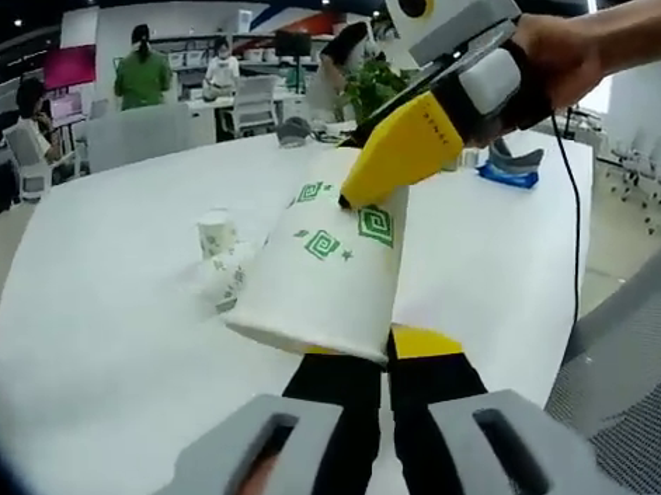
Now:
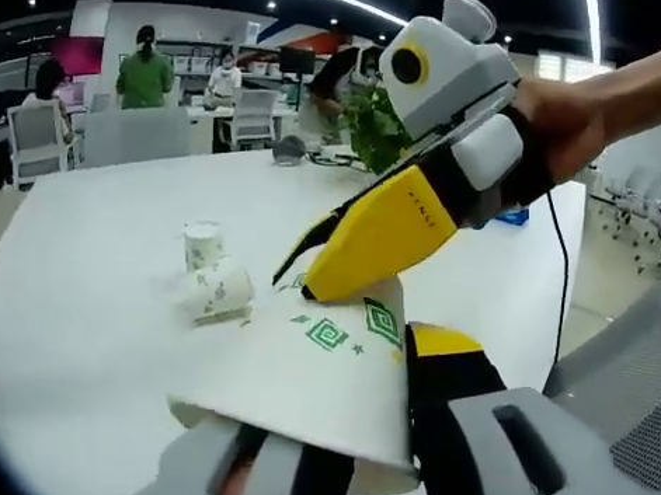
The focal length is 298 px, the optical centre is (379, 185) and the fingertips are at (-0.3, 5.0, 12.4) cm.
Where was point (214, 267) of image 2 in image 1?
[230, 251]
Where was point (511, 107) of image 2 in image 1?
[511, 41]
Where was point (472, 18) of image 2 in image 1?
out of view
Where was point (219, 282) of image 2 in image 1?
[237, 266]
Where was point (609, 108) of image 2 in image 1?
[604, 44]
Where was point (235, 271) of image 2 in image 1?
[250, 254]
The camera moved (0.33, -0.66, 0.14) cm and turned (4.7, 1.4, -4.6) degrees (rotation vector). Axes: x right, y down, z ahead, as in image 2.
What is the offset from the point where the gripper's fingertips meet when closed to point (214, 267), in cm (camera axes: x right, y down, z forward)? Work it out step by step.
Match in image 1: (230, 251)
Lens distortion: too large to triangulate
Depth by eye ~ 30.3 cm
Right of the camera ~ -19.5 cm
Down from the camera ~ 9.7 cm
From the fingertips = (right, down, depth) - fingertips = (-19.5, 9.7, 30.3) - (-0.3, 5.0, 12.4) = (-19.2, 4.7, 17.9) cm
Between the fingers? no
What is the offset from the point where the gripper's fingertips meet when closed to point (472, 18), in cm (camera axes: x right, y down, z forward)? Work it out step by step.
Match in image 1: out of view, so can't triangulate
Depth by eye ~ 16.1 cm
Right of the camera ~ 5.9 cm
Down from the camera ~ -10.6 cm
From the fingertips = (right, down, depth) - fingertips = (5.9, -10.6, 16.1) - (-0.3, 5.0, 12.4) = (6.2, -15.6, 3.7) cm
Between the fingers? no
